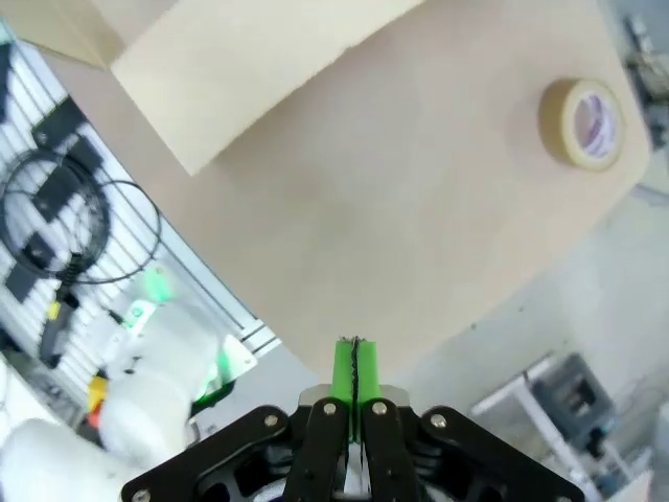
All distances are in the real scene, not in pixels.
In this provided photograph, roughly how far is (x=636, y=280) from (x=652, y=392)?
1.280m

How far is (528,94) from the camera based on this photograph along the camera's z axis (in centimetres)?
38.0

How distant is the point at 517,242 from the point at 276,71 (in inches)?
14.26

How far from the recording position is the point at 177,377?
447 millimetres

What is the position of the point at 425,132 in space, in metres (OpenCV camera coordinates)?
(0.092, -0.137, 0.386)

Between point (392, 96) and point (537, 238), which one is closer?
point (392, 96)

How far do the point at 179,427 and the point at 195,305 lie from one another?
0.737 ft

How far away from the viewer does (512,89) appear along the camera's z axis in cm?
37.6

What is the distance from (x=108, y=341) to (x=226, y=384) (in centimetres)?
23.0

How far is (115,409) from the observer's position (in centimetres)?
36.2

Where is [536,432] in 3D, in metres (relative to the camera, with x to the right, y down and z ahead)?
(1.192, 1.048, 1.923)

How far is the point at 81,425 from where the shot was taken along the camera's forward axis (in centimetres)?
62.1

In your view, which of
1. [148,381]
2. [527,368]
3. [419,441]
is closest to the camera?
[419,441]

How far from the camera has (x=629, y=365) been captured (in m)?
1.877

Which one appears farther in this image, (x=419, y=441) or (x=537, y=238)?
(x=537, y=238)

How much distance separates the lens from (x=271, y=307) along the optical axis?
440 mm

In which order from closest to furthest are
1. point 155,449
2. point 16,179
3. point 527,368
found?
point 155,449 < point 16,179 < point 527,368

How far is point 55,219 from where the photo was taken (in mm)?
494

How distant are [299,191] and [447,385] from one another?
1.570m

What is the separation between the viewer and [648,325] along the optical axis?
69.96 inches

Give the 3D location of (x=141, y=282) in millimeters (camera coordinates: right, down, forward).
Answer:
(-323, 38, 559)

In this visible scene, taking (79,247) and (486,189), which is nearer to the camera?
(486,189)
